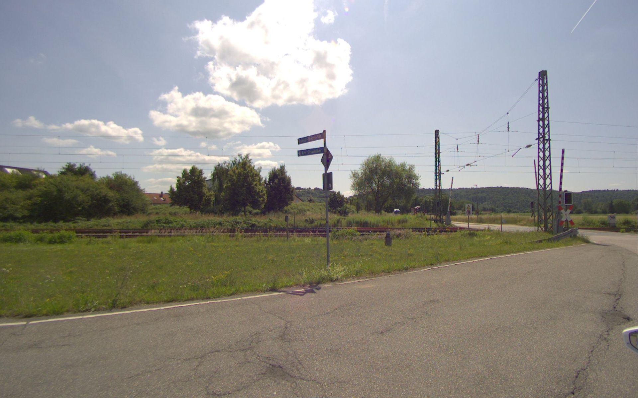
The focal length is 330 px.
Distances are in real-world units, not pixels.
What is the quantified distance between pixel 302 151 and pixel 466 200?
18.2 m

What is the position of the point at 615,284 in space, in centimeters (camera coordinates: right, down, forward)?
(582, 158, 647)

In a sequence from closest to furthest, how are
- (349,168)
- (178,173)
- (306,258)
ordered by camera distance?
(306,258)
(178,173)
(349,168)

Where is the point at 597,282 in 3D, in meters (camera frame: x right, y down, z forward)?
(5.63, 1.58, 6.67)

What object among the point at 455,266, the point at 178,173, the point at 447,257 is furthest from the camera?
the point at 178,173

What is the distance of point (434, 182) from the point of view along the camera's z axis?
3983 centimetres

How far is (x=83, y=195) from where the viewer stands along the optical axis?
4158cm

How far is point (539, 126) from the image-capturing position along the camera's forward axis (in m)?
22.7

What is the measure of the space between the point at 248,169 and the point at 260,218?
11226 mm

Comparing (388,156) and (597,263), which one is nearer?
(597,263)

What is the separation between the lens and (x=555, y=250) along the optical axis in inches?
478

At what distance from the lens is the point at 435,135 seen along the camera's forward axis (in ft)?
132

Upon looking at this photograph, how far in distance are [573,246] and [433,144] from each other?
28.0 m

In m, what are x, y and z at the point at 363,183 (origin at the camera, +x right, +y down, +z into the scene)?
(7.94, -3.15, 61.24)

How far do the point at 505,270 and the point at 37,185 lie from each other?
49.3 metres

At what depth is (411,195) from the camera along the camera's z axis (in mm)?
62052

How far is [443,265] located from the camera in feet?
29.2

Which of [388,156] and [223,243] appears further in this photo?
[388,156]

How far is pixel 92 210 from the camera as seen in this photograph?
41.2m

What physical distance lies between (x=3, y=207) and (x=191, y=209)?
21140mm

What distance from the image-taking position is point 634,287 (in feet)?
20.4

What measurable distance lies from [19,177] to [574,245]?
6065 centimetres

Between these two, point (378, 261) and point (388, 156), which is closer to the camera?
point (378, 261)
